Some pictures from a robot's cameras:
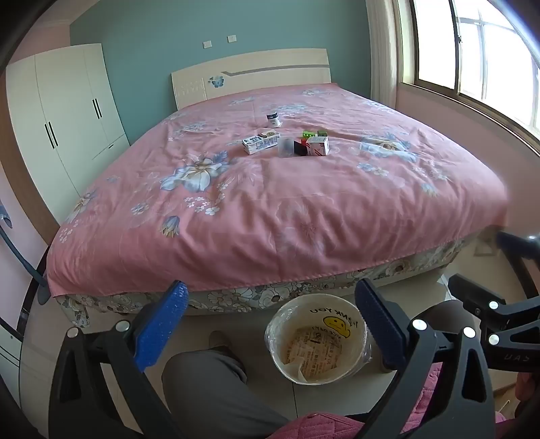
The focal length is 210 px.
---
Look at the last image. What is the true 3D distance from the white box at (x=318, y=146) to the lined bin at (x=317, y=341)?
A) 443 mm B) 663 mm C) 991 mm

B) 663 mm

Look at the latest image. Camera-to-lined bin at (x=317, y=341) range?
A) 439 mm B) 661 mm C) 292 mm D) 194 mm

B) 661 mm

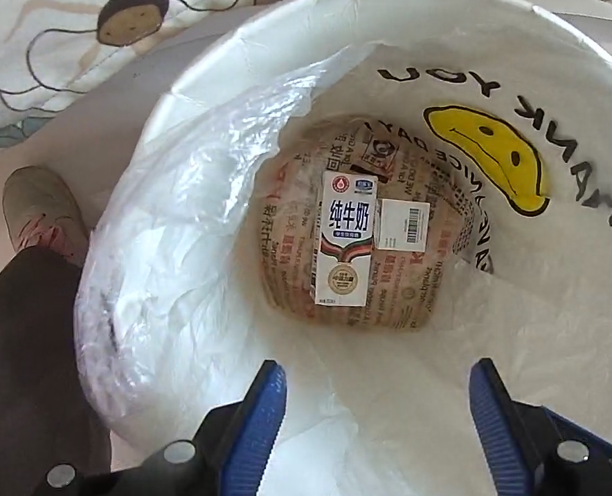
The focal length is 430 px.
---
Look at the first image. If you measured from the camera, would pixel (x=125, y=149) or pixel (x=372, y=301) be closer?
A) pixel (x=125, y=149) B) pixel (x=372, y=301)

B) pixel (x=372, y=301)

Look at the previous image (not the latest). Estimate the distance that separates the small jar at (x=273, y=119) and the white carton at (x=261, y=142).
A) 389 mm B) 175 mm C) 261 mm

C) 261 mm

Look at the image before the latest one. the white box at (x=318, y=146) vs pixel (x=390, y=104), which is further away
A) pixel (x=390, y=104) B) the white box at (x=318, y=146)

A) pixel (x=390, y=104)

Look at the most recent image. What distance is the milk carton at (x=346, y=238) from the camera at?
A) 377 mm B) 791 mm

A) 377 mm

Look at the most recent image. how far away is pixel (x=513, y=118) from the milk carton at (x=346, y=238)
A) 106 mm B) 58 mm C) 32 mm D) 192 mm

D) 192 mm

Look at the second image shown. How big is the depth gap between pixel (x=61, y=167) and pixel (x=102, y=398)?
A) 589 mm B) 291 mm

B) 291 mm

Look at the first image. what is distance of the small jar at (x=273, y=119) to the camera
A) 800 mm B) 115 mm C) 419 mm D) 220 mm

A) 800 mm

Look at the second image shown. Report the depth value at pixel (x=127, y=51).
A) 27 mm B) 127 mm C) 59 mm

B) 127 mm

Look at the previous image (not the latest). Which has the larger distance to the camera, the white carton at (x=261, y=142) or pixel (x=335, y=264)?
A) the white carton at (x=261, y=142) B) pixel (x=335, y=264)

A) the white carton at (x=261, y=142)

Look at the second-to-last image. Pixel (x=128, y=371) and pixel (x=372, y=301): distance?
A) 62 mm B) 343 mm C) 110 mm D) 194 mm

C) 110 mm

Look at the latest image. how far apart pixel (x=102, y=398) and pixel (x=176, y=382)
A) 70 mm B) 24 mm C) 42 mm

C) 42 mm

